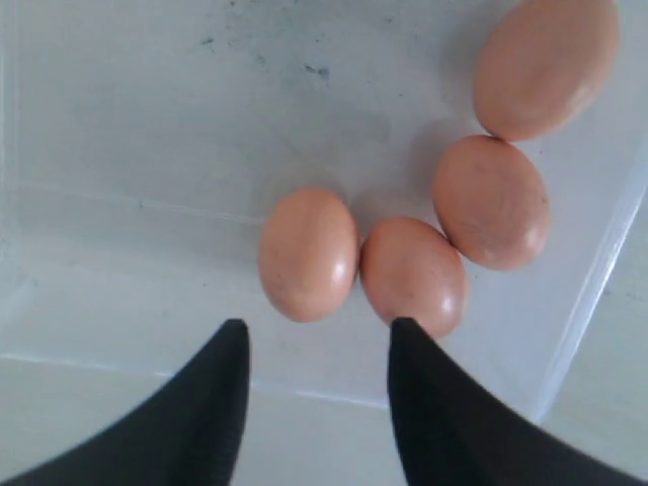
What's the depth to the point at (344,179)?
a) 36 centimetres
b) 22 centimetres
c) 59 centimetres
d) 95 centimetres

b) 22 centimetres

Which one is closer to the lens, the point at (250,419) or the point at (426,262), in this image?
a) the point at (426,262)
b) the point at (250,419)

a) the point at (426,262)

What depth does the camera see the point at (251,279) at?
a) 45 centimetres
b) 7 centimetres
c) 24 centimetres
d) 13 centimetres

c) 24 centimetres

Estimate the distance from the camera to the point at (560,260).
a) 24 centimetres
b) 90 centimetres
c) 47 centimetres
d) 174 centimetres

a) 24 centimetres

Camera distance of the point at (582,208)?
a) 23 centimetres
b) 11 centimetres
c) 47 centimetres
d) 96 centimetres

a) 23 centimetres

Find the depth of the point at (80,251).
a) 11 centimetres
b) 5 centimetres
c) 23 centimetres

c) 23 centimetres

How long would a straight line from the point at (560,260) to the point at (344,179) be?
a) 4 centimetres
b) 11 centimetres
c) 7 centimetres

b) 11 centimetres

